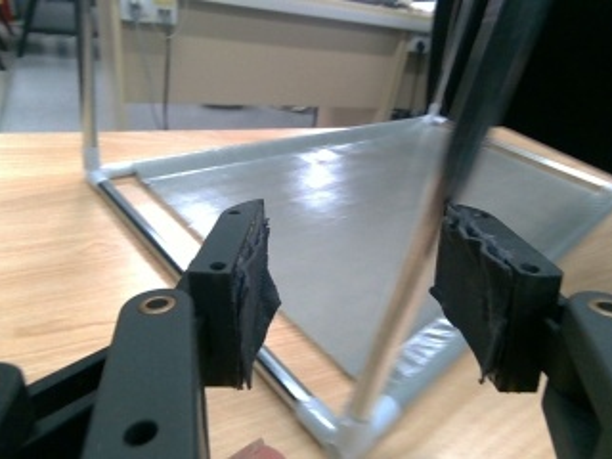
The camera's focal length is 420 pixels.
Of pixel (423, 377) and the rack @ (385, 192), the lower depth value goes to pixel (423, 377).
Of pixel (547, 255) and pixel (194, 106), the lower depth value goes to pixel (547, 255).
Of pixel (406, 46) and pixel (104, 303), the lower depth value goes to pixel (104, 303).
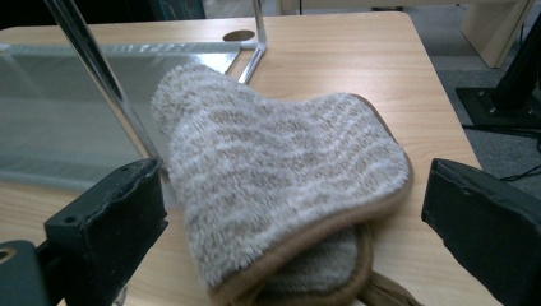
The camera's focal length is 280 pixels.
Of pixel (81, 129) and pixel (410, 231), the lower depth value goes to pixel (410, 231).
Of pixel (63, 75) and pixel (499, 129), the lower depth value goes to pixel (63, 75).
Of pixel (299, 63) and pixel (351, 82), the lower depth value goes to pixel (351, 82).
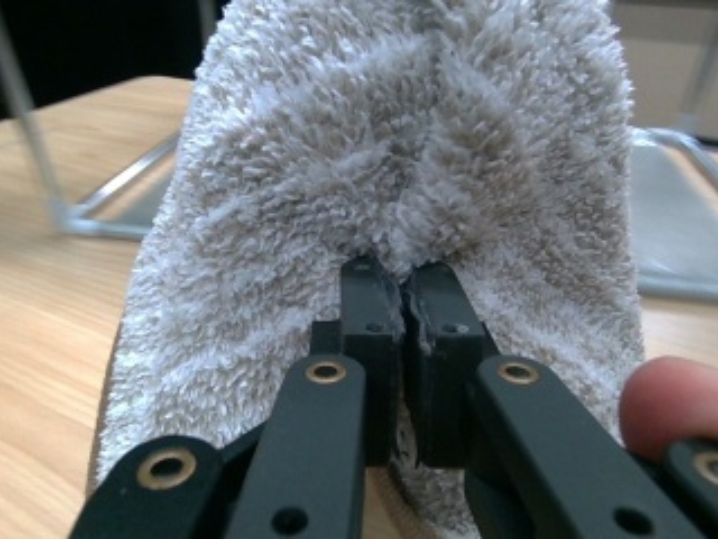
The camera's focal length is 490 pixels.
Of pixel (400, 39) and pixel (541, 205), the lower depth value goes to pixel (400, 39).
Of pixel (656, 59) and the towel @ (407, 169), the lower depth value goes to the towel @ (407, 169).
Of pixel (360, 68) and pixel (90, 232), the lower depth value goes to pixel (360, 68).
